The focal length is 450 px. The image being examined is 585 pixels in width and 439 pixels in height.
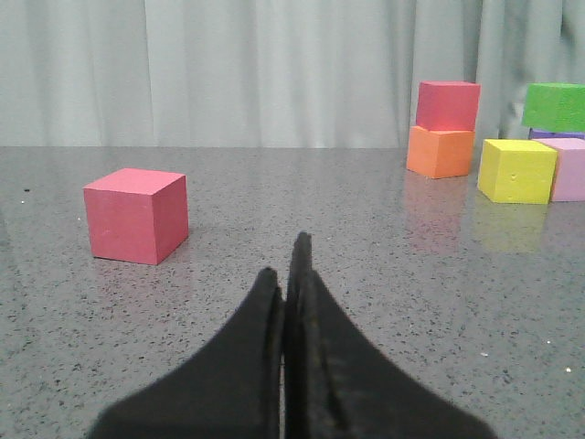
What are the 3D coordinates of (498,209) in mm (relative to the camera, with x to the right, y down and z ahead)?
(224, 12, 492)

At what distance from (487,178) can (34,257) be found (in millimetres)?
477

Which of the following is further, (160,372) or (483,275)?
(483,275)

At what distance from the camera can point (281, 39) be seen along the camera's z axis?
72.9 cm

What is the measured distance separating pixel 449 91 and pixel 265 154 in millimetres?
299

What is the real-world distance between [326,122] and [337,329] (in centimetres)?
70.7

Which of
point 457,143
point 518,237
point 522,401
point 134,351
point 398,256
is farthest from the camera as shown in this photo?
point 457,143

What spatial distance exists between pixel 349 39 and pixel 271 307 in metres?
0.697

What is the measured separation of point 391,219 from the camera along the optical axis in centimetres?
46.3

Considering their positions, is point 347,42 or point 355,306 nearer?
point 355,306

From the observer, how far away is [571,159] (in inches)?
19.82

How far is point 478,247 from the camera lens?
0.400 meters

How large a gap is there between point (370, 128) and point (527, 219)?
0.362m

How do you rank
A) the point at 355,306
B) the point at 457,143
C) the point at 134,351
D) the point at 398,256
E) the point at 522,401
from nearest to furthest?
the point at 522,401 < the point at 134,351 < the point at 355,306 < the point at 398,256 < the point at 457,143

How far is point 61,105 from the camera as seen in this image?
0.759 meters

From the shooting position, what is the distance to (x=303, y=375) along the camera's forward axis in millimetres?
82

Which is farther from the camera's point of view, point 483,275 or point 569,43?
point 569,43

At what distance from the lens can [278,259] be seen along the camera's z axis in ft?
1.235

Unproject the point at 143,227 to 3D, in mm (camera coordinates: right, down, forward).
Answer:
(-119, 22, 355)

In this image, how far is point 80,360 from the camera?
0.838 ft

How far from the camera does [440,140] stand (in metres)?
0.586

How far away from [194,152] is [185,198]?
0.360 m

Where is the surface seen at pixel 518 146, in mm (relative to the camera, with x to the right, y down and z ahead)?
(255, -59, 512)
